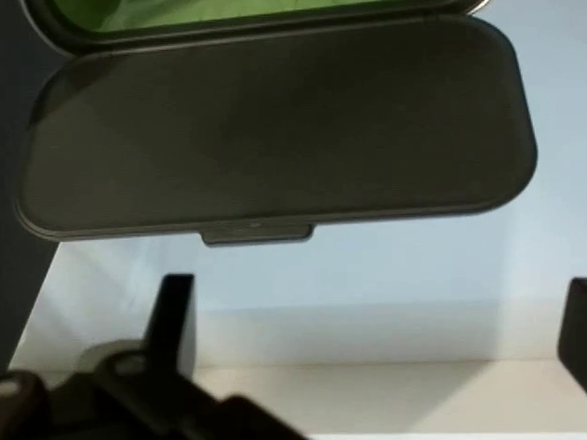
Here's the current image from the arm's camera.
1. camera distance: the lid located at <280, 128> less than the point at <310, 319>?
yes
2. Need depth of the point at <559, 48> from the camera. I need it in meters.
0.585 metres
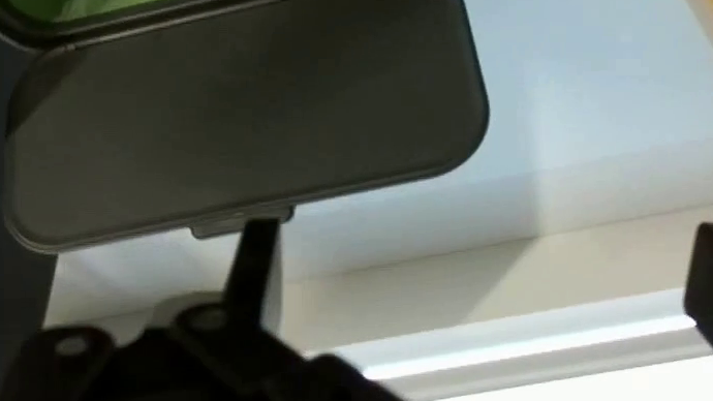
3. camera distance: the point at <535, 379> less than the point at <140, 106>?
no
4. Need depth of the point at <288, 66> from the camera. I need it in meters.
0.356 metres
